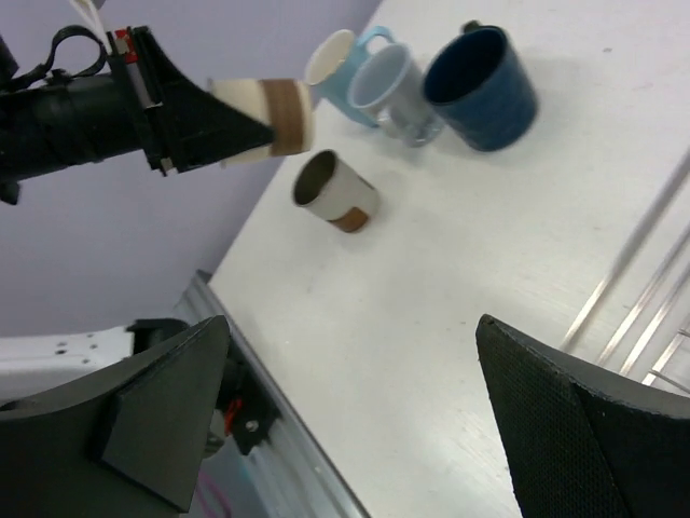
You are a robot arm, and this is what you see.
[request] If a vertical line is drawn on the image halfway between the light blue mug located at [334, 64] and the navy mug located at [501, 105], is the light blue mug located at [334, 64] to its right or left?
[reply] left
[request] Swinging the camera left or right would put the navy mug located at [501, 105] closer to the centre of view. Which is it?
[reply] right
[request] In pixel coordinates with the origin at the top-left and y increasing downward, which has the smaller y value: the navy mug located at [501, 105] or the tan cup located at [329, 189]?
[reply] the navy mug
